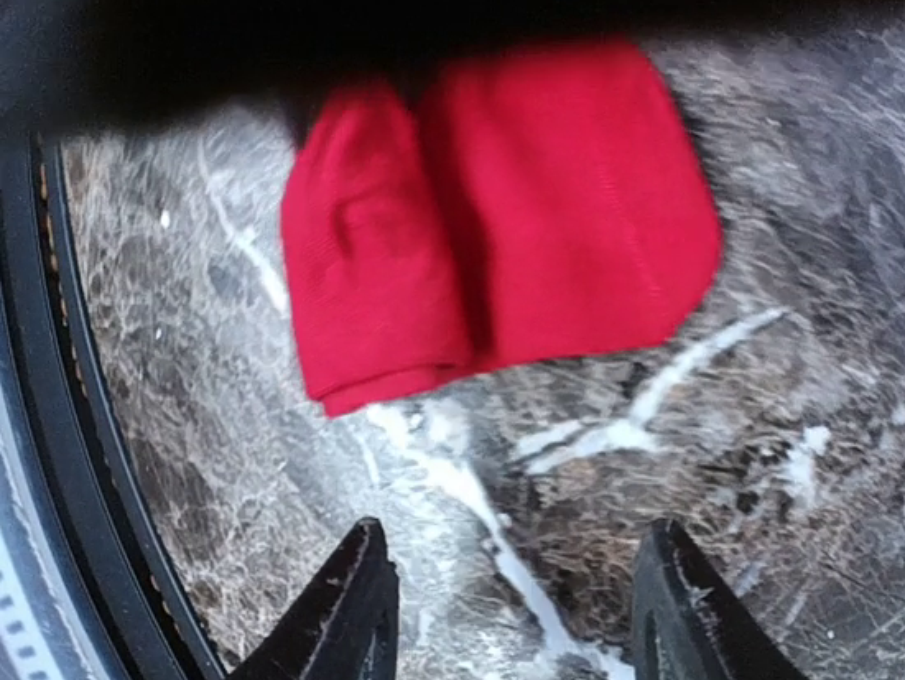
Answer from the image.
How far must the fingertips go to be at the bright red soft fabric sock @ column 538, row 224? Roughly is fine. Answer: 0.07 metres
